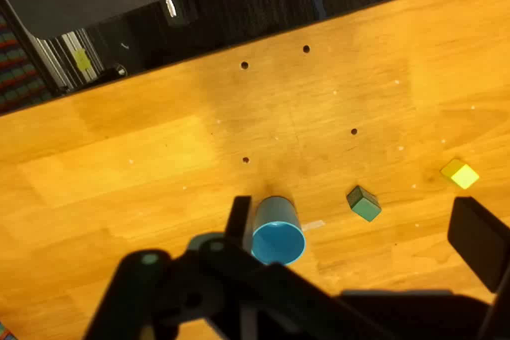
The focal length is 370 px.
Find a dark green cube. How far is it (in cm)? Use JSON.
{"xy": [364, 204], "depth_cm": 53.8}
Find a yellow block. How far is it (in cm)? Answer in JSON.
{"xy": [459, 173], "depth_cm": 53.6}
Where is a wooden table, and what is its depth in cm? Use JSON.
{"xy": [317, 149], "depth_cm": 53.5}
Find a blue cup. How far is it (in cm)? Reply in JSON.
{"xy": [275, 210], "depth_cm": 53.2}
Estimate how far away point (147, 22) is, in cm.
110.8
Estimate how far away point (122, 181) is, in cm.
54.7
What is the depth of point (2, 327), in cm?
69.3
